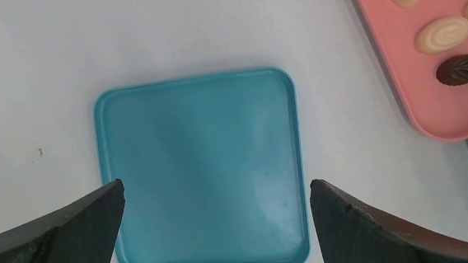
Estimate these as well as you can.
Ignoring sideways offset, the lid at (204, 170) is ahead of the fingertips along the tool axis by 3.8 inches.
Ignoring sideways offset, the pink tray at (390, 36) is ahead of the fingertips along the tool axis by 6.4 inches.
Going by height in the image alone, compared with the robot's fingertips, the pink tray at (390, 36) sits higher.
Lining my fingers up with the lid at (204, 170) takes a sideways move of 0.5 inches to the left.
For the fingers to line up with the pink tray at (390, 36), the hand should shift 5.8 inches to the right.
